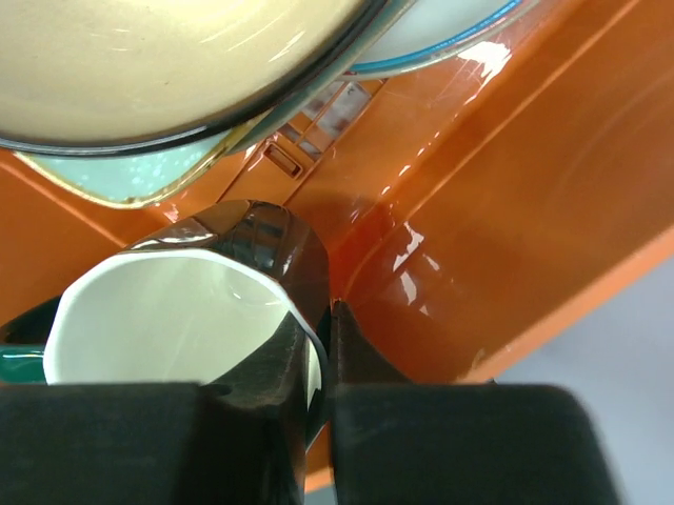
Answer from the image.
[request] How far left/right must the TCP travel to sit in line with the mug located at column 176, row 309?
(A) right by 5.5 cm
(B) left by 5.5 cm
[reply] (B)
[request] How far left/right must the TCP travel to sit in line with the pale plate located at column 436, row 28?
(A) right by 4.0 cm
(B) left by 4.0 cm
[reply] (A)
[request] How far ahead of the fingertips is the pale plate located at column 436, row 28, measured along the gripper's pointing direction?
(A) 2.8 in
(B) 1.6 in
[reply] (A)
